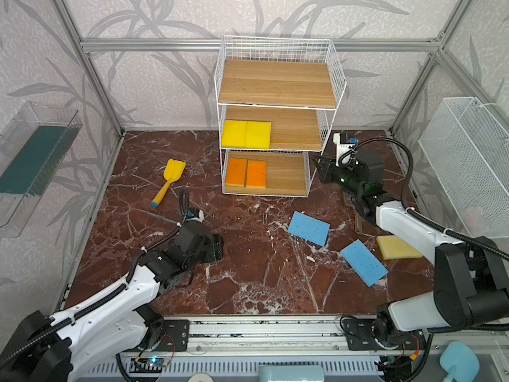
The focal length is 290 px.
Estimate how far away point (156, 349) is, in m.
0.73
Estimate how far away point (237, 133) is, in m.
0.84
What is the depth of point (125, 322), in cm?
60.7
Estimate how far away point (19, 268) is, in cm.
73.7
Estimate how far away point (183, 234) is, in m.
0.64
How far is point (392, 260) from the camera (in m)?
0.89
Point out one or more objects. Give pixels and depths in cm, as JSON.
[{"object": "beige orange scrub sponge", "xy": [235, 174], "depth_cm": 106.0}, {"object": "yellow toy shovel", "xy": [172, 172], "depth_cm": 109.0}]
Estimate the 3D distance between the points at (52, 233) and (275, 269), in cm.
67.5
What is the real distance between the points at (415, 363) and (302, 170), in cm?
63.2
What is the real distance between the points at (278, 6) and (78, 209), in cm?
94.0
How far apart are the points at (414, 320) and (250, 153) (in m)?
0.73
